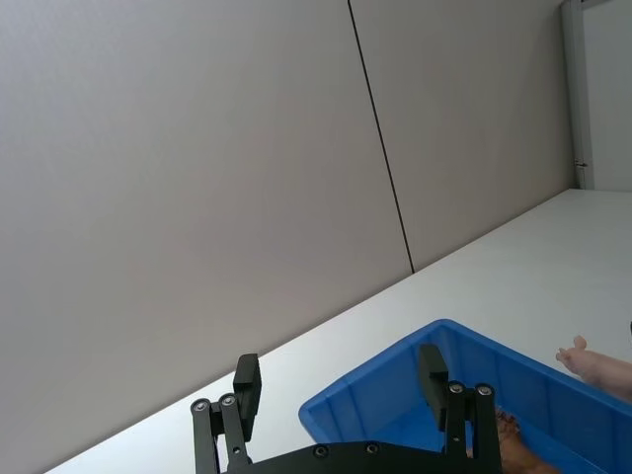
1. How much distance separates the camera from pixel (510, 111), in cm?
Approximately 69.3 centimeters.
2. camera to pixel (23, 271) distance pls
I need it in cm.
Close to 40.3 centimeters.
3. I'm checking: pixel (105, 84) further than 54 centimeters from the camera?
No.
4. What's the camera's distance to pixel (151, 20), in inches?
17.0 inches from the camera.
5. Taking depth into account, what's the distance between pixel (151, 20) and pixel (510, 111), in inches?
Roughly 23.3 inches in a straight line.
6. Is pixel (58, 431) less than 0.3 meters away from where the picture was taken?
No.
